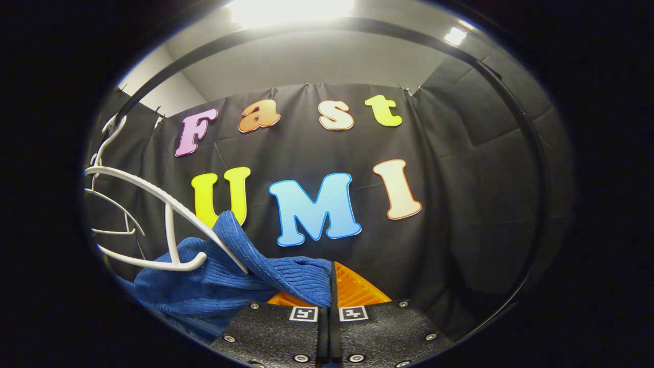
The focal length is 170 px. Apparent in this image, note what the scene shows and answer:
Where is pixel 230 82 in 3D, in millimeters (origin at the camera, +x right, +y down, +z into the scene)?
(-1191, -1436, 1373)

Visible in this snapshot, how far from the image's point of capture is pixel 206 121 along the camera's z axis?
71.3cm

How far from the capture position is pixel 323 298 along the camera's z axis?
0.085 meters

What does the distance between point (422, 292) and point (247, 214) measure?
0.923 m

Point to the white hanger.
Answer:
(168, 204)

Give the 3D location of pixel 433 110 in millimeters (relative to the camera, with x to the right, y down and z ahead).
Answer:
(603, -477, 698)

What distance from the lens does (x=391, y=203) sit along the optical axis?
658mm

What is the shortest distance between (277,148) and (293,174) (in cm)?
16.2

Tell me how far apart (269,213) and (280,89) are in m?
0.819

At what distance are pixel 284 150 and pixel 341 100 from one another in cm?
48.2

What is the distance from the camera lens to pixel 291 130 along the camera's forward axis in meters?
0.733

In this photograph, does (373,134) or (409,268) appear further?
(373,134)

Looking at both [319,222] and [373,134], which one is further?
[373,134]

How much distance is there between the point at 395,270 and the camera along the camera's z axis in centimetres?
56.5

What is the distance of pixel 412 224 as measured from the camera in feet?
2.068

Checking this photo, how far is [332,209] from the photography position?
638 mm

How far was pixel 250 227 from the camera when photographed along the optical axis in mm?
587

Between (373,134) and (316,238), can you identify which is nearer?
(316,238)

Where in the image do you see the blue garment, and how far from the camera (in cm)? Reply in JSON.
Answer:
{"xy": [263, 274], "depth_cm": 9.7}
